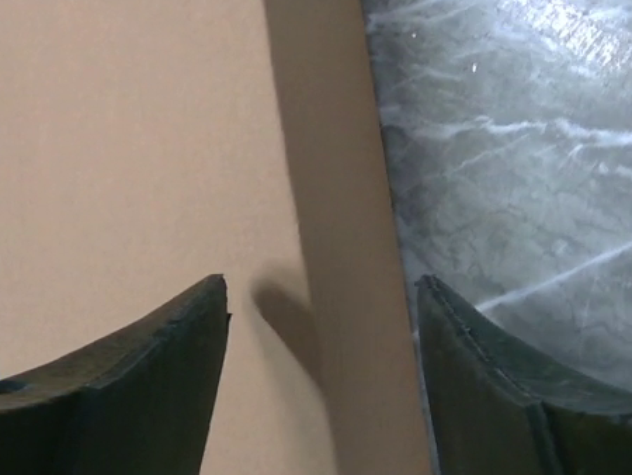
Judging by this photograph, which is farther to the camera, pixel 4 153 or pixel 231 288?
pixel 4 153

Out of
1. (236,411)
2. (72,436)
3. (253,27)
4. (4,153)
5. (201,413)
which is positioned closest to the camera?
(72,436)

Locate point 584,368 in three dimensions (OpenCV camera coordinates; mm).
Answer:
(83, 41, 168)

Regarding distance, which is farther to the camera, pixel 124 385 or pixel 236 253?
pixel 236 253

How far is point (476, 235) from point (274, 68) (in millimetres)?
87

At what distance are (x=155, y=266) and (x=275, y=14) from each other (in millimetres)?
86

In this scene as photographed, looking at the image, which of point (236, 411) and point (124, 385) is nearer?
point (124, 385)

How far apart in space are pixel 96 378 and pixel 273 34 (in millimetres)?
101

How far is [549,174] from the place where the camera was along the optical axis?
0.545 ft

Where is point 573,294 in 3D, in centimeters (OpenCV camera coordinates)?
(7.9, 1.8, 16.7)

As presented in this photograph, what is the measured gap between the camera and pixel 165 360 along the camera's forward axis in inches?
3.93

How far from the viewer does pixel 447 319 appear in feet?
0.36

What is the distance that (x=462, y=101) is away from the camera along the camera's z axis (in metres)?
0.18

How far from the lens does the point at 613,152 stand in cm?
15.5

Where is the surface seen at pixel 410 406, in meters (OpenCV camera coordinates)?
(0.033, 0.059, 0.192)

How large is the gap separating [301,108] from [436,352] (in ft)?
0.25

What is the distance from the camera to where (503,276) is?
17.9 cm

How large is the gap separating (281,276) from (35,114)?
0.12 meters

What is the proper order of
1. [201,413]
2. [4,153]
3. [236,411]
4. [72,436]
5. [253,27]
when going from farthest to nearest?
[4,153], [236,411], [253,27], [201,413], [72,436]

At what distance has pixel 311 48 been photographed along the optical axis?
0.16m

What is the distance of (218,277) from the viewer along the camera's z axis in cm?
14.3

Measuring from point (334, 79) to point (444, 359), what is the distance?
97 mm

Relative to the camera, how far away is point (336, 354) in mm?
156
